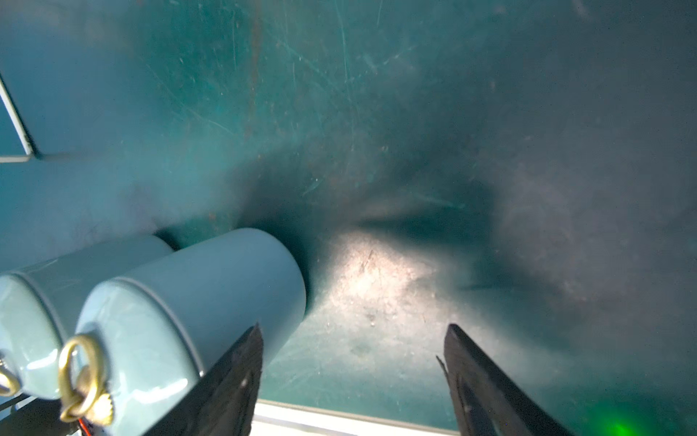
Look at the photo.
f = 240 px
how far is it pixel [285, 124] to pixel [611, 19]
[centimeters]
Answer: 14.7
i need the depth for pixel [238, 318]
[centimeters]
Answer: 11.4
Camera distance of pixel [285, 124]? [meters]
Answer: 0.146
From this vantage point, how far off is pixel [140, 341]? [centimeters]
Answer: 9.8
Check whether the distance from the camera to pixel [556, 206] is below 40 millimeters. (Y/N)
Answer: N
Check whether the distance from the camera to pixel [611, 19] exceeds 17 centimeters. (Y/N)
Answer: N
